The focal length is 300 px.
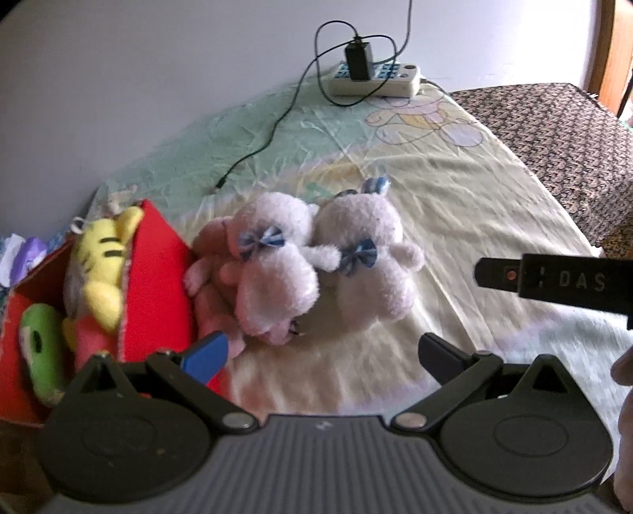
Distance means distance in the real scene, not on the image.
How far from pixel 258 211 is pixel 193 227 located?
0.625ft

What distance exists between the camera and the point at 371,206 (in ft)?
0.781

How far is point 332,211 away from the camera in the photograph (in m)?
0.246

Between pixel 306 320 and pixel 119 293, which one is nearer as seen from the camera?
pixel 119 293

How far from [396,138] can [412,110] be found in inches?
3.40

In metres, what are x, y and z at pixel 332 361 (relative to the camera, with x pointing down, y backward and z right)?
(0.085, -0.245, 0.005)

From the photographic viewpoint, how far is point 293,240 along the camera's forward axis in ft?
0.789

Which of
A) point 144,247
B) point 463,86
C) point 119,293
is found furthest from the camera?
point 463,86

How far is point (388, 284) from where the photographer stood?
0.720 feet

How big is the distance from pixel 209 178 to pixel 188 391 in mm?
424

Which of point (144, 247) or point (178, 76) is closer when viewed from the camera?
point (144, 247)

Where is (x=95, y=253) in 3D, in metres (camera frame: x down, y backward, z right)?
(-0.008, -0.170, -0.174)

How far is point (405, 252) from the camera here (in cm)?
23.3

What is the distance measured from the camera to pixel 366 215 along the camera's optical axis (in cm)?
23.6

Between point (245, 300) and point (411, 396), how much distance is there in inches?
6.06

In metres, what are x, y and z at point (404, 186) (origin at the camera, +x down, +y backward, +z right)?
(-0.091, -0.333, 0.092)

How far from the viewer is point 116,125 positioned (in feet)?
1.538

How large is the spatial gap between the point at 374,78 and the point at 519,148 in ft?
1.144

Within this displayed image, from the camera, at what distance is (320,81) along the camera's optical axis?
1.688ft

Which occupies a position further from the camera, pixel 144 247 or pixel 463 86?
pixel 463 86

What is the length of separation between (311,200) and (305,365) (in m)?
0.196

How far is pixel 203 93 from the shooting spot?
49.9 centimetres

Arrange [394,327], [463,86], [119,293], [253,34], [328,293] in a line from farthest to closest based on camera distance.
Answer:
[463,86] → [253,34] → [328,293] → [394,327] → [119,293]
